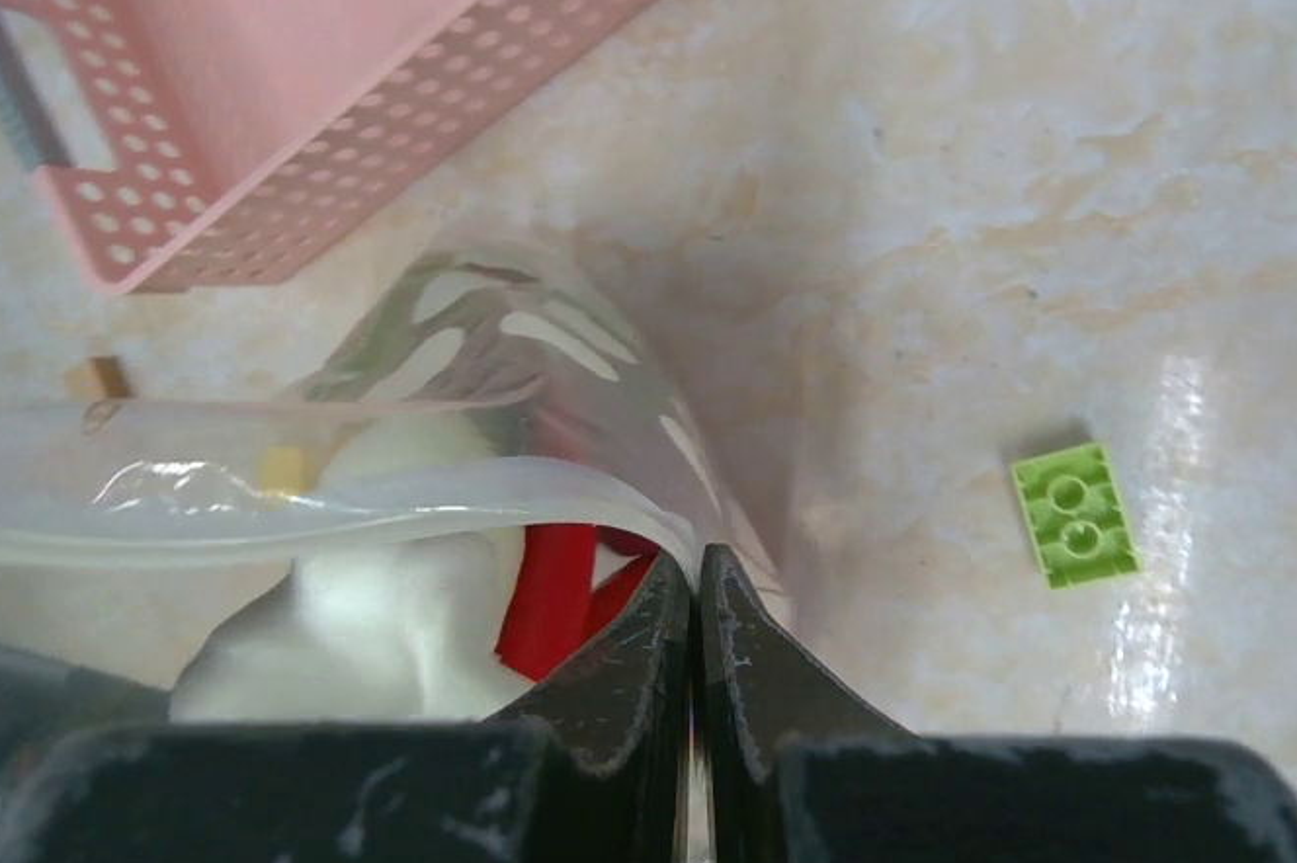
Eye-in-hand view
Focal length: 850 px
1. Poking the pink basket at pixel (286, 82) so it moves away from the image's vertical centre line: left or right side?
right
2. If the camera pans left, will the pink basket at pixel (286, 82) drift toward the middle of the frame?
yes
